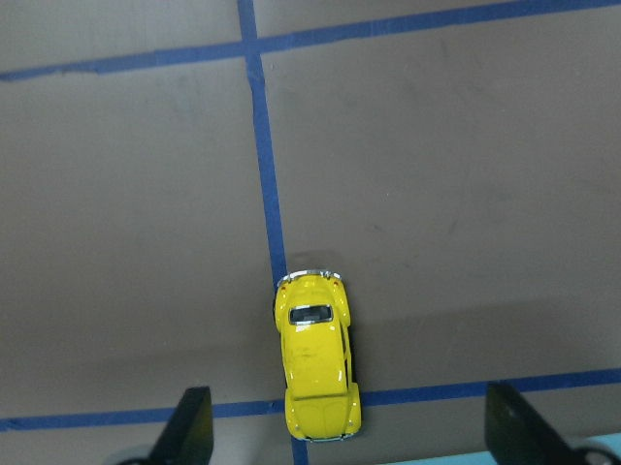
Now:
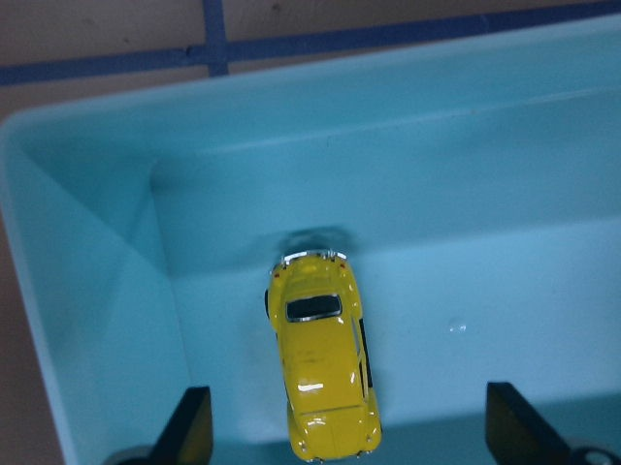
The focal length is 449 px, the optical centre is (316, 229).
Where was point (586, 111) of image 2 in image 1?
hidden
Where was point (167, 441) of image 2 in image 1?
on the gripper
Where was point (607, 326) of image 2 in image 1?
out of view
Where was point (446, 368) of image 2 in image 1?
out of view
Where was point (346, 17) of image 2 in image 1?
[393, 381]
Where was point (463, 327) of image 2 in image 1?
out of view
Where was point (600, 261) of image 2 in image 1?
out of view
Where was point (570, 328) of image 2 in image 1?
out of view
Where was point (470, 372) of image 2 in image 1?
out of view
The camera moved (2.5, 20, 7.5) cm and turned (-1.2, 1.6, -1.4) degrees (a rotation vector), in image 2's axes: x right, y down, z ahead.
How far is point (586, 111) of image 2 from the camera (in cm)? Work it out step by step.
Same point in image 1: hidden, so can't triangulate
Depth ≈ 22.2 cm
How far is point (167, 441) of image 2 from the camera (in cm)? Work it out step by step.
Same point in image 1: it moves with the camera, so can't triangulate
Depth ≈ 11.2 cm
